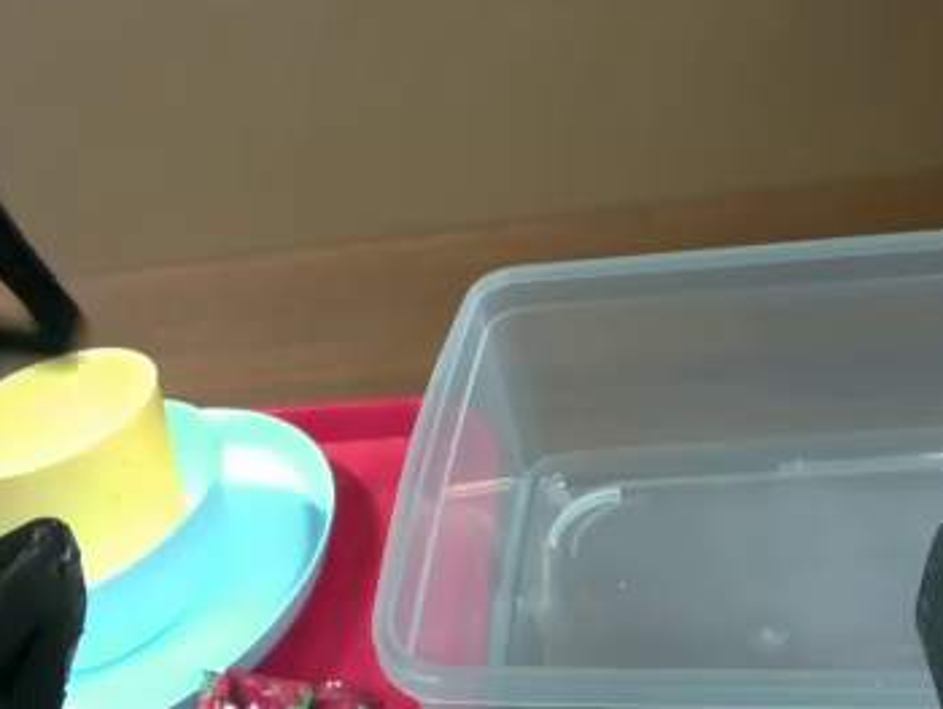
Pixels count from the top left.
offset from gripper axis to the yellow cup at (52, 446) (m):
left 0.159, down 0.121
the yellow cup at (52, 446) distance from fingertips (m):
0.266
